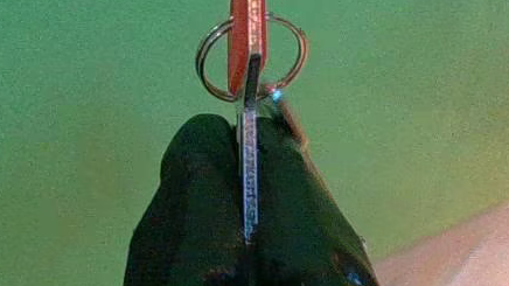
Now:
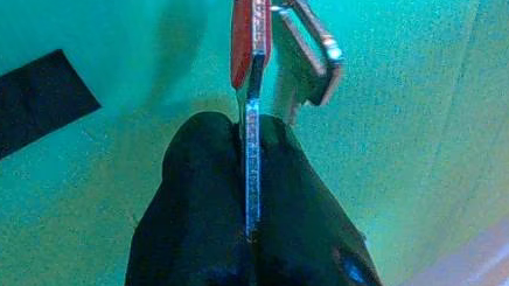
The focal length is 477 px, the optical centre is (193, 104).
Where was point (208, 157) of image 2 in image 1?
on the gripper
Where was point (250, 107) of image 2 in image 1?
moved
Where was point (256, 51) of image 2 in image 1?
moved
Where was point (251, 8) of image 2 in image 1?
moved
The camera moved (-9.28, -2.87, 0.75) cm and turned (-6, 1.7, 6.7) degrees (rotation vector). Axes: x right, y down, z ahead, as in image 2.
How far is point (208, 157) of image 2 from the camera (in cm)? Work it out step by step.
Match in image 1: it moves with the camera, so can't triangulate
Depth by eye ≈ 8.2 cm
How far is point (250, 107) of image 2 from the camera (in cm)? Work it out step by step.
Match in image 1: it moved, so can't triangulate
Depth by eye ≈ 7.7 cm
